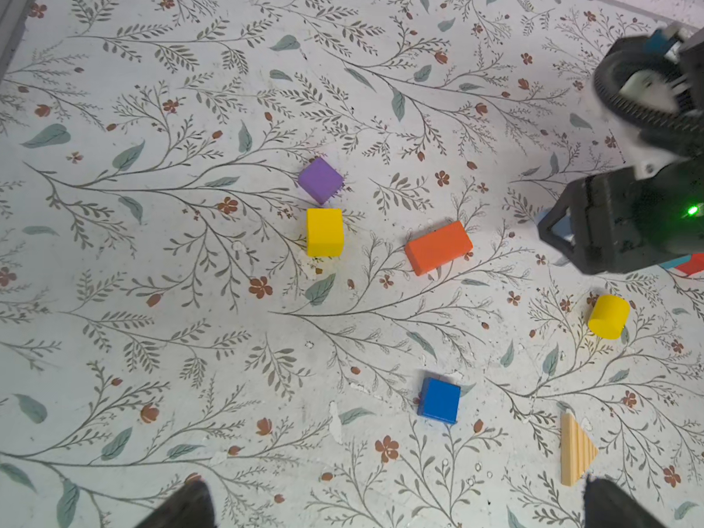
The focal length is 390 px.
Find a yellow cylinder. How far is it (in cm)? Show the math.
Location: (613, 309)
Edges: (600, 337), (617, 297)
Apparent size = sqrt((617 - 600)**2 + (337 - 297)**2) = 43 px
Physical size ~ 4.0 cm
Distance = focal length * physical size / apparent size = 390 * 4.0 / 43 = 36.3 cm
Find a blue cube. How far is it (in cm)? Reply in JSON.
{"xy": [438, 392], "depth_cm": 32.8}
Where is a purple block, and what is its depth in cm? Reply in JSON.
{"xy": [321, 181], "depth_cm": 35.9}
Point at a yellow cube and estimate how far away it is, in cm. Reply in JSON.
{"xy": [325, 219], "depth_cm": 33.3}
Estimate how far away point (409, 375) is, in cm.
34.2
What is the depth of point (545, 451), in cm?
35.1
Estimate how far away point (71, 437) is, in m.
0.272
